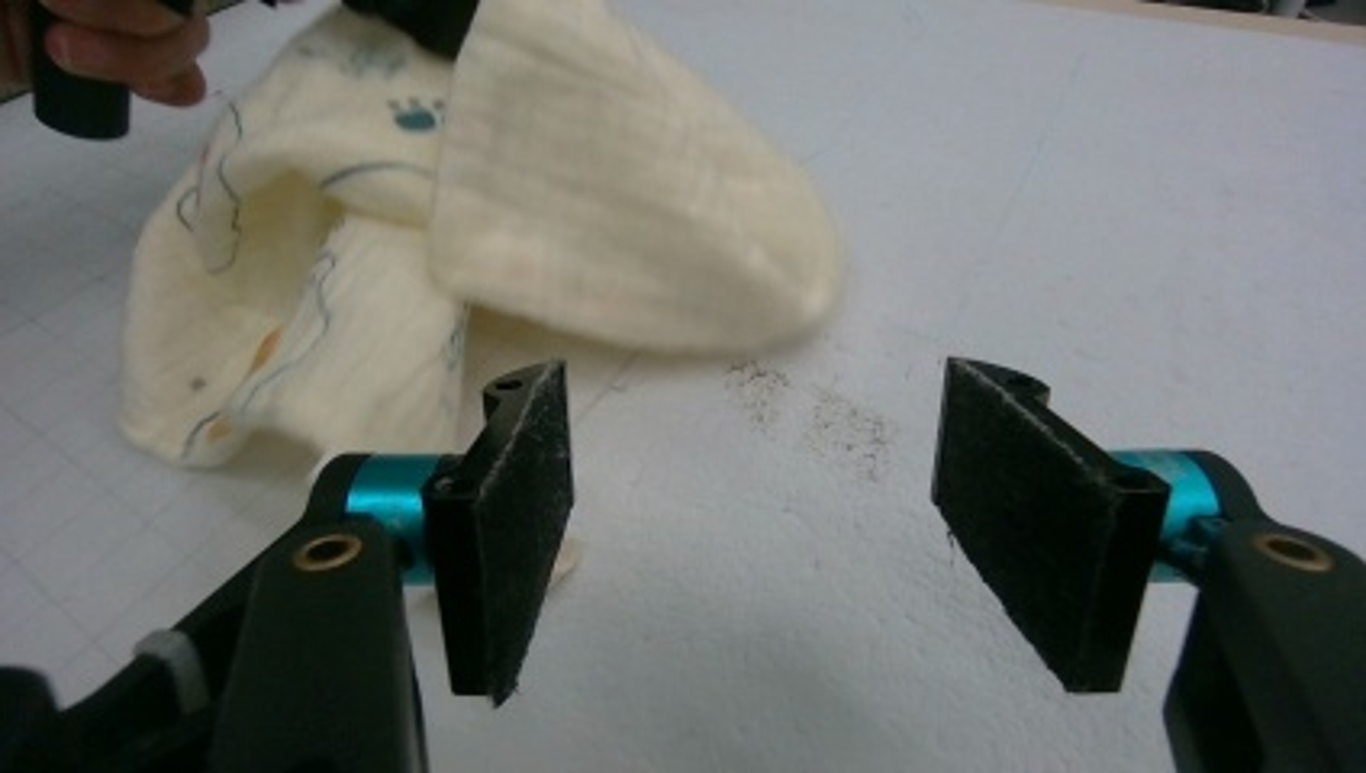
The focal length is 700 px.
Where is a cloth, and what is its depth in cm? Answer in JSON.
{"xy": [539, 185], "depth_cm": 18.1}
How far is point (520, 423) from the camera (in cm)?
8.6
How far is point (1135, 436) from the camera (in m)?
0.171
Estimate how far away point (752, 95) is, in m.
0.299
